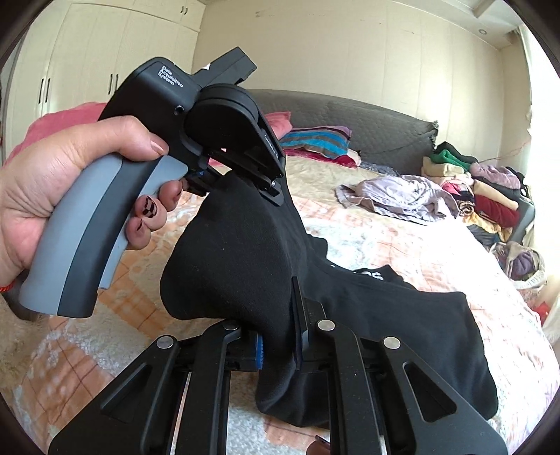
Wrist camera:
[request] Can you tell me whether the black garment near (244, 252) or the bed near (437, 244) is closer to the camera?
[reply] The nearer to the camera, of the black garment near (244, 252) and the bed near (437, 244), is the black garment.
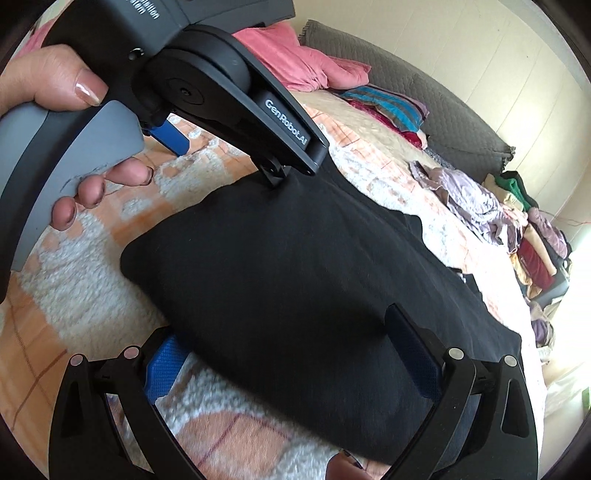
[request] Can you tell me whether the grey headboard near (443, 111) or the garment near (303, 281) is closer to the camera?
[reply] The nearer to the camera, of the grey headboard near (443, 111) and the garment near (303, 281), is the garment.
